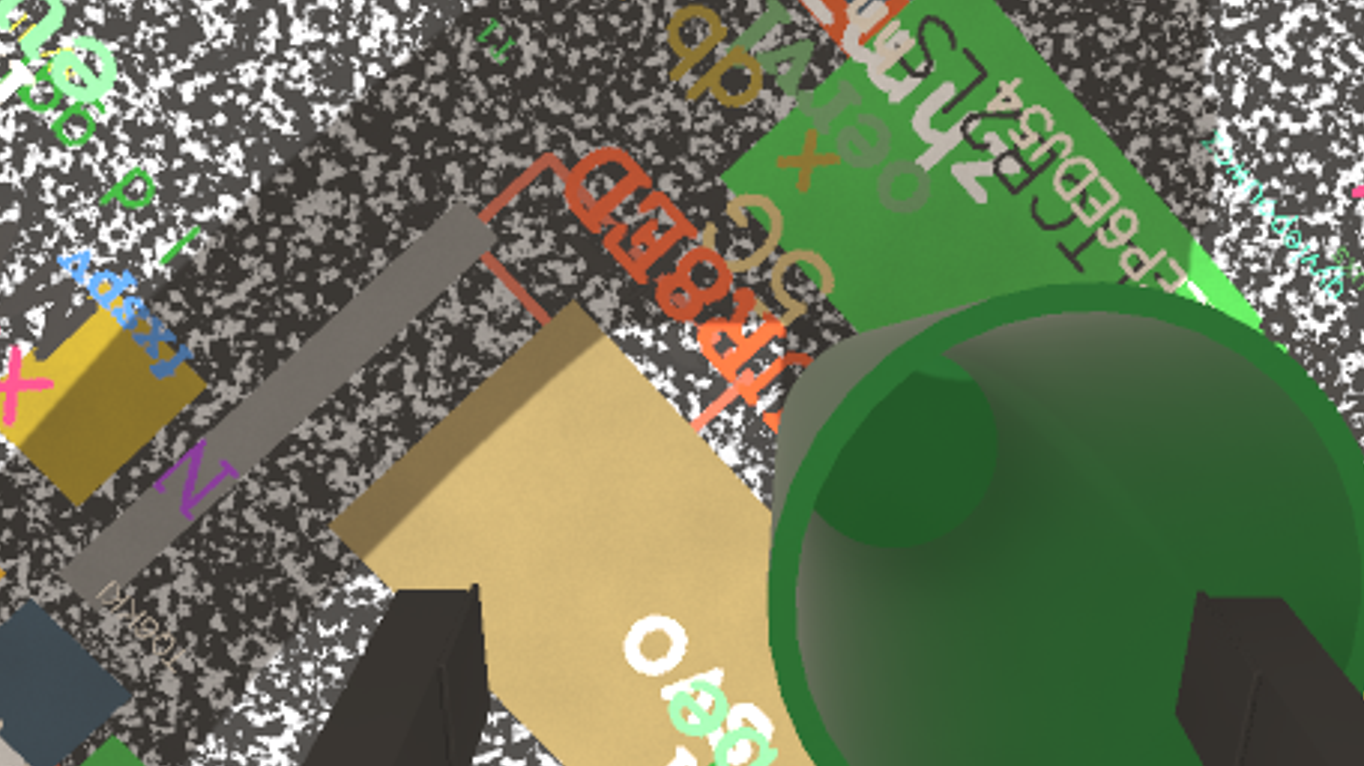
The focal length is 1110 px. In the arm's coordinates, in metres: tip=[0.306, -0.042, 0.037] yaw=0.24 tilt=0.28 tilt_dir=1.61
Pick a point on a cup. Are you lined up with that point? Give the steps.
Cup: at (1051, 573)
Spot straight below the gripper: (801, 569)
Error right in the picture: about 0.043 m
Error up in the picture: about -0.008 m
Picture right, in the arm's axes = (cos(yaw), sin(yaw)) = (cos(0.24), sin(0.24)) = (0.971, 0.238)
Picture up, in the arm's axes = (-sin(yaw), cos(yaw)) = (-0.238, 0.971)
Move = error right * picture right + error up * picture up = 0.043 * (0.971, 0.238) + (-0.008) * (-0.238, 0.971) = (0.044, 0.002) m
Target = tip + move = (0.306, -0.042) + (0.044, 0.002) = (0.350, -0.040) m
Distance to move = sqrt(0.044^2 + 0.002^2) = 0.044 m
Lined up (within 0.02 m)? 0.044 >= 0.02, so no
